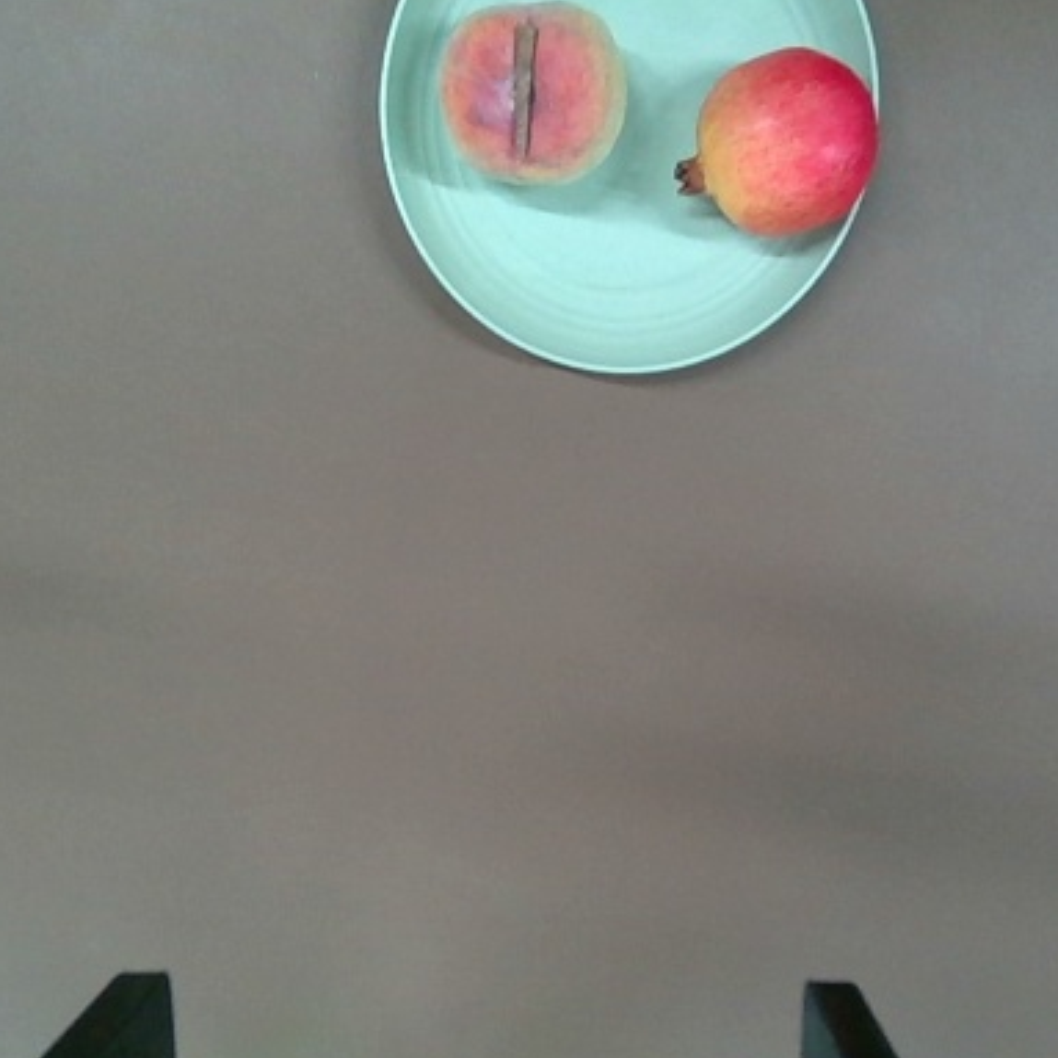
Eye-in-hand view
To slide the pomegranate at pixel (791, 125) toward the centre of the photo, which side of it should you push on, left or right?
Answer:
Right
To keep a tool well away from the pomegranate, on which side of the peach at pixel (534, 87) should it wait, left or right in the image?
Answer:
Left
